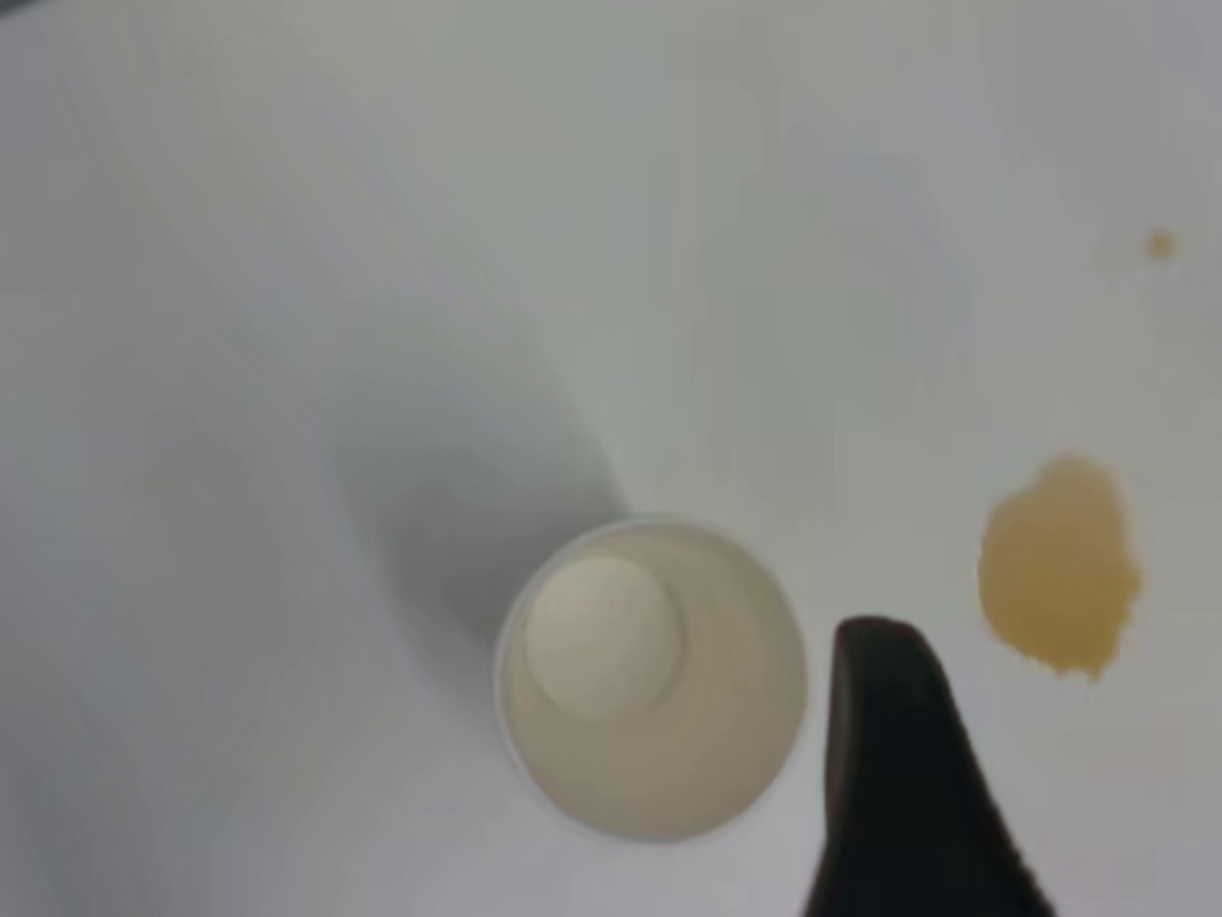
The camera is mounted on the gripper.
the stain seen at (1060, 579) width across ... 6.3 centimetres
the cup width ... 10.5 centimetres
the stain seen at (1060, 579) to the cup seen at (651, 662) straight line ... 15.7 centimetres
